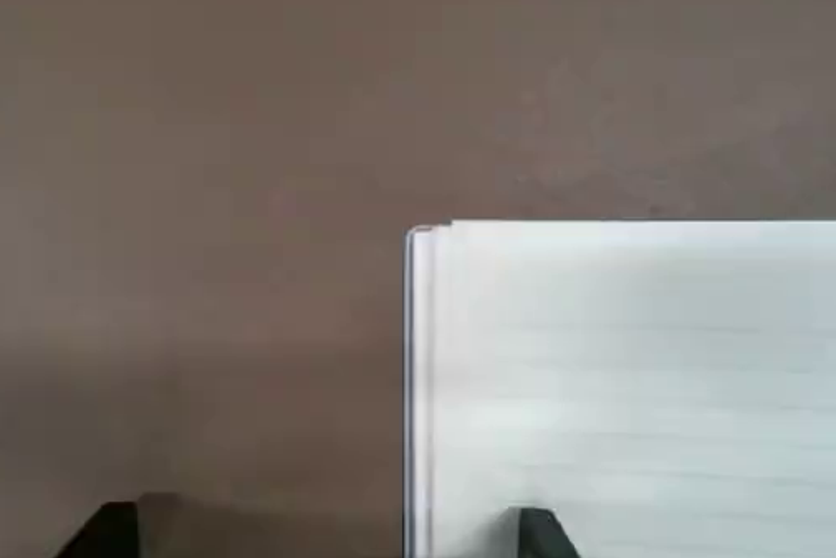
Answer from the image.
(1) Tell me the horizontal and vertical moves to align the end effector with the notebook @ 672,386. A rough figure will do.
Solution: right: 0.08 m, then up: 0.03 m
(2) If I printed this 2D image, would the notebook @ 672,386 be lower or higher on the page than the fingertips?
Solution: higher
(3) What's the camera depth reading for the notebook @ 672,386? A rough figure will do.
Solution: approximately 0.15 m
